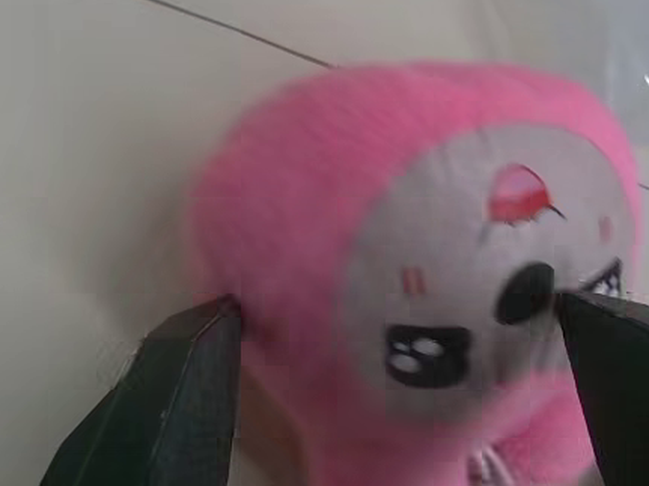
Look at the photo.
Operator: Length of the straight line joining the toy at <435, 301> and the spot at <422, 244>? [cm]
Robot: 0.9 centimetres.
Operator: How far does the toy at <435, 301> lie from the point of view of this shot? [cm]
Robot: 8.8 centimetres.
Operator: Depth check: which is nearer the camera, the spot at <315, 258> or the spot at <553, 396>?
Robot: The spot at <315, 258>.
